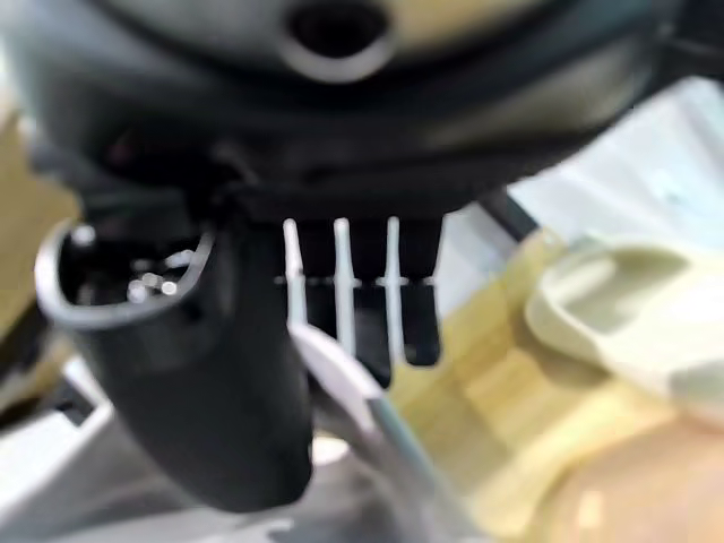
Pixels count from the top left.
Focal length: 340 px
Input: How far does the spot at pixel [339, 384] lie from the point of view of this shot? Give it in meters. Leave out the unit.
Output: 0.105
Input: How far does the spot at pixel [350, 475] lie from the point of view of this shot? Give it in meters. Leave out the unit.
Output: 0.113
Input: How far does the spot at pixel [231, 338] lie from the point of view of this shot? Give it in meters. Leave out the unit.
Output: 0.058
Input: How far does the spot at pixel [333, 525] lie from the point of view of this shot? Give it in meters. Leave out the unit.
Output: 0.109
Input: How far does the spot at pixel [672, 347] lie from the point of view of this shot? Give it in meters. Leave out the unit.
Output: 0.226
